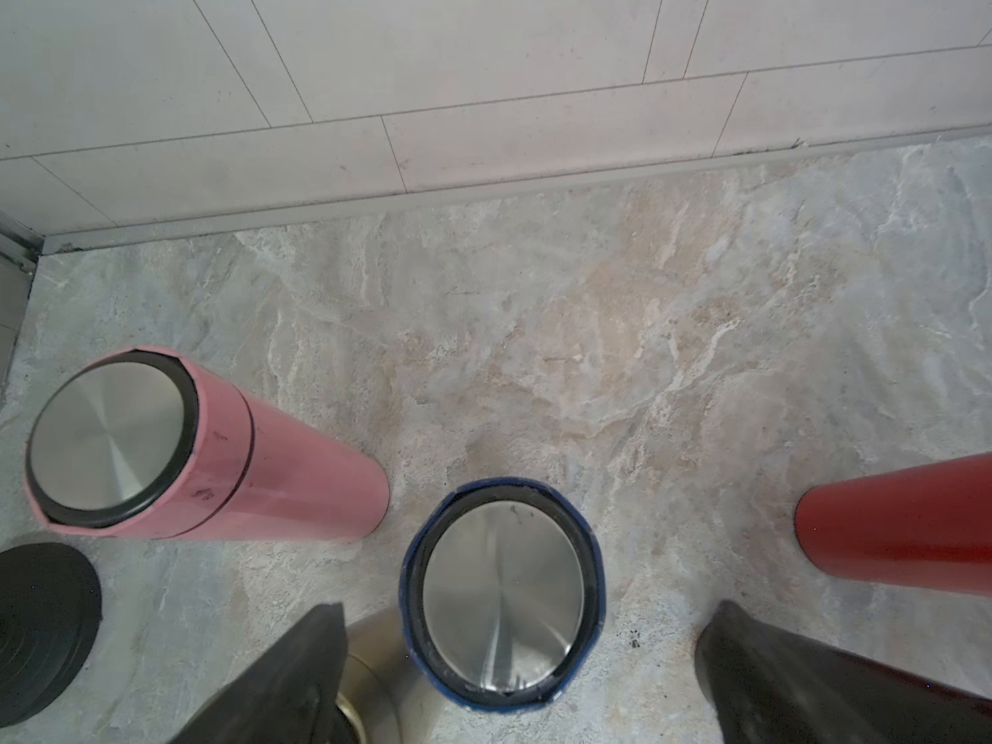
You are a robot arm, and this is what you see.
(1) To approach the pink thermos seen at (208, 458) from its side facing away from the gripper, should you come in from the right or left, in the camera's view?
Solution: left
(2) Which side of the frame, left or right, would you cut away to lose the blue thermos lid seen at (502, 588) while keeping the pink thermos seen at (208, 458)?
Solution: right
